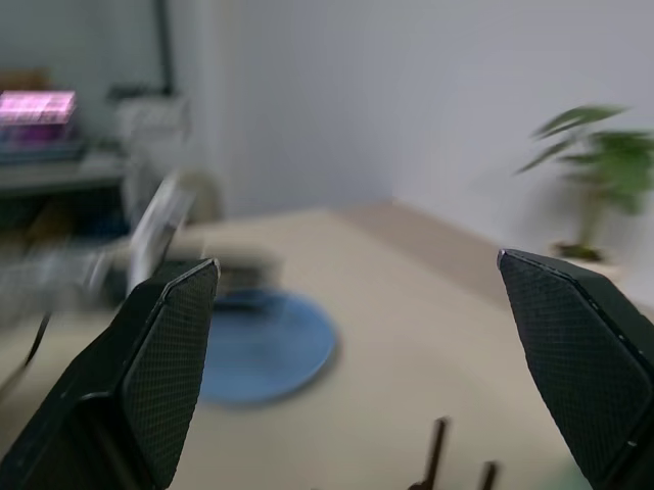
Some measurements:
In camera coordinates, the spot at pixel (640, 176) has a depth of 47 cm.
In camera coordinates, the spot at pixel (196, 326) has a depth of 8 cm.
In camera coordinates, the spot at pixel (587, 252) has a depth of 56 cm.
